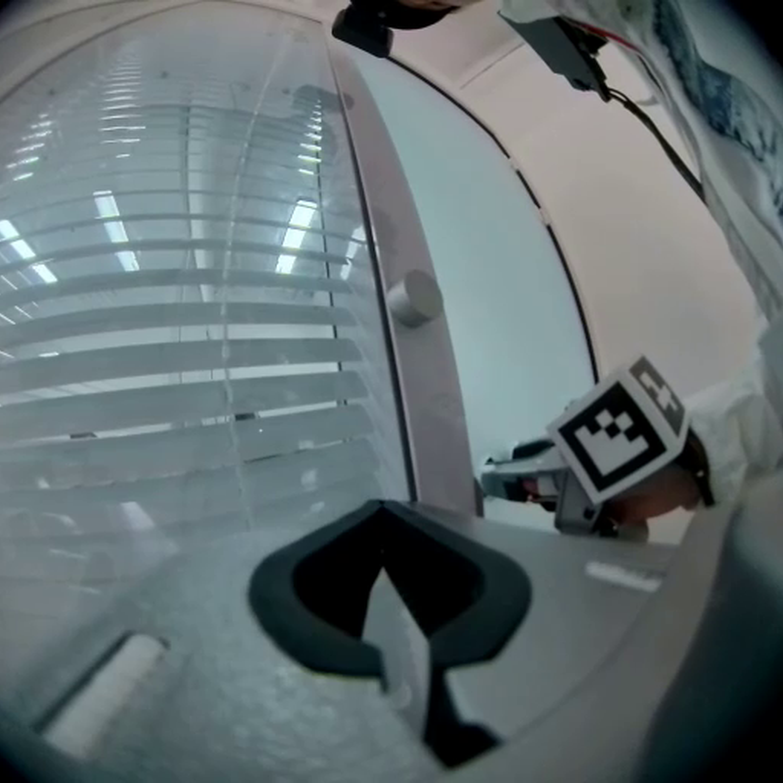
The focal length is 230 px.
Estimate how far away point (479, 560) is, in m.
0.055
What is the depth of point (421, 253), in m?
0.139
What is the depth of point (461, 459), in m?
0.133
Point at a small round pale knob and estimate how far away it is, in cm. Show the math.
Position in the image: (412, 302)
Edges: (403, 277), (425, 321)
Size in the image = sqrt((425 - 403)^2 + (321 - 277)^2) = 49 px
True size: about 2.8 cm
Distance = focal length * true size / size in the image = 230 * 2.8 / 49 = 13.1 cm
